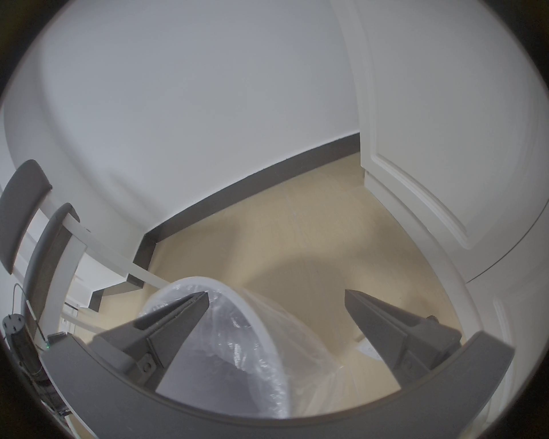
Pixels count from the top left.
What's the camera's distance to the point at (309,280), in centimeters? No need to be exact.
roughly 34 centimeters
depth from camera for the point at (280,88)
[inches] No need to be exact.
roughly 15 inches
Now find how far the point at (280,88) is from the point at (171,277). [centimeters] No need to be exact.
roughly 81 centimeters
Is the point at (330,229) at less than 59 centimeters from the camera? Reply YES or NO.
YES
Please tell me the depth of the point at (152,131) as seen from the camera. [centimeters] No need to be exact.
roughly 37 centimeters
